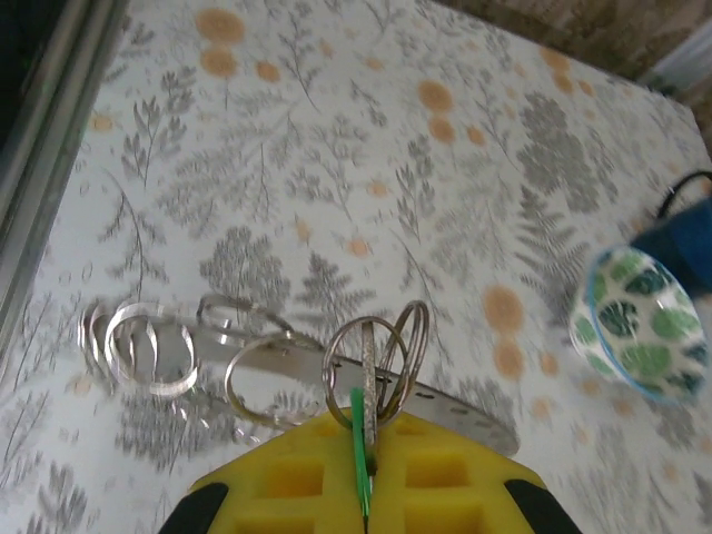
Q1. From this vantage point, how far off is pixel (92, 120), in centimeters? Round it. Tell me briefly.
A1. The estimated depth of pixel (92, 120) from the camera is 29 centimeters.

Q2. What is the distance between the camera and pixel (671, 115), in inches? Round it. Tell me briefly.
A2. From where the picture was taken, pixel (671, 115) is about 23 inches away.

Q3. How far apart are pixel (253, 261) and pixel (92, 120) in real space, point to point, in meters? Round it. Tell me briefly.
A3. The distance from pixel (253, 261) to pixel (92, 120) is 0.14 meters.

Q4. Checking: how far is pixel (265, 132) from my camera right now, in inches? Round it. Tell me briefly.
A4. The z-distance from the camera to pixel (265, 132) is 13 inches.

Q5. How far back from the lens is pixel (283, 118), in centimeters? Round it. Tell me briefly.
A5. Pixel (283, 118) sits 35 centimeters from the camera.

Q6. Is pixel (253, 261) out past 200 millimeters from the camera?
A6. Yep

